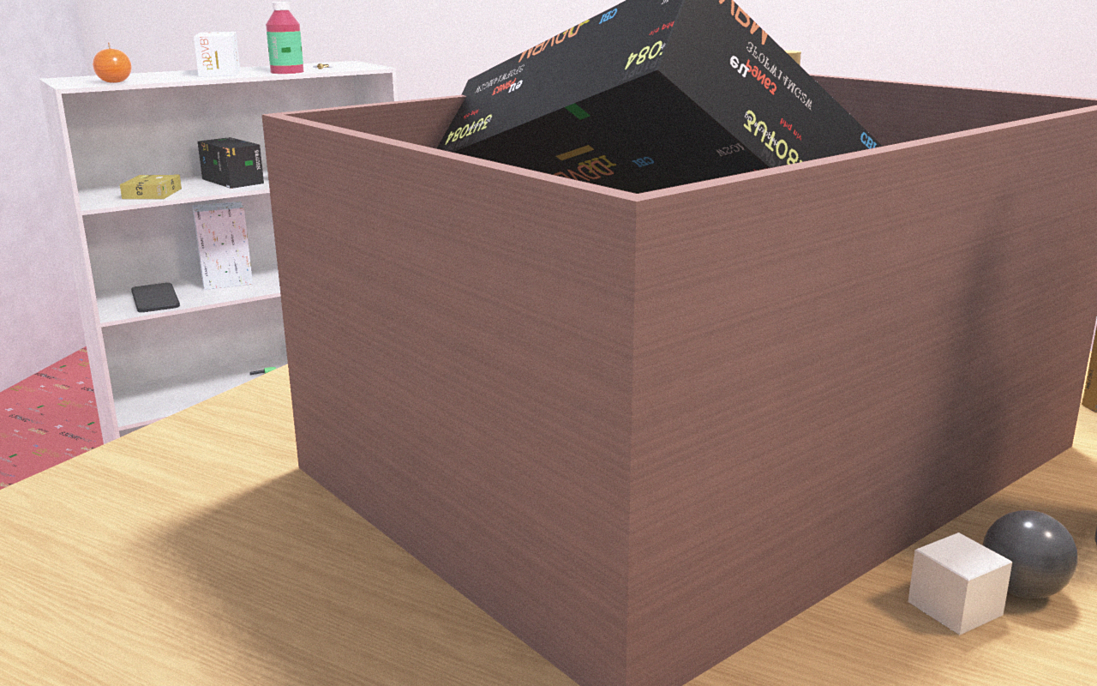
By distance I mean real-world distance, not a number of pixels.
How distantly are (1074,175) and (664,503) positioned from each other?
328mm

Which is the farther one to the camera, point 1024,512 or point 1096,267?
point 1096,267

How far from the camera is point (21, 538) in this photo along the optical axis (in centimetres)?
56.5

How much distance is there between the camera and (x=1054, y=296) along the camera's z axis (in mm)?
583

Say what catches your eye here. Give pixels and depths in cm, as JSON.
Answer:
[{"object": "cube", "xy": [959, 582], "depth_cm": 47.0}]

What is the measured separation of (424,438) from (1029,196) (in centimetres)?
33.8

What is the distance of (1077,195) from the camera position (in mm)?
568

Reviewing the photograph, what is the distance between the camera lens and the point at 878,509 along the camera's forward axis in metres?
0.517

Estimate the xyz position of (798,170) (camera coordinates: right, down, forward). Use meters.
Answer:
(0.099, -0.068, 0.401)

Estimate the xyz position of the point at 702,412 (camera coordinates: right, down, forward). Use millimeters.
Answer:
(61, 28, 402)

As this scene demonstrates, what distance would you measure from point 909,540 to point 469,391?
26.1 centimetres

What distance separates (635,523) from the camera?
0.394 meters

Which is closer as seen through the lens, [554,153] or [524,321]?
[524,321]

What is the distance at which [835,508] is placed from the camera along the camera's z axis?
48.8 centimetres

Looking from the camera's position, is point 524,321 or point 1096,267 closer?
point 524,321

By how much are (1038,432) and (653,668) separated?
33.0cm

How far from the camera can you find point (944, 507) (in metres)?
0.565

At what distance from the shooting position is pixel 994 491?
1.975 feet
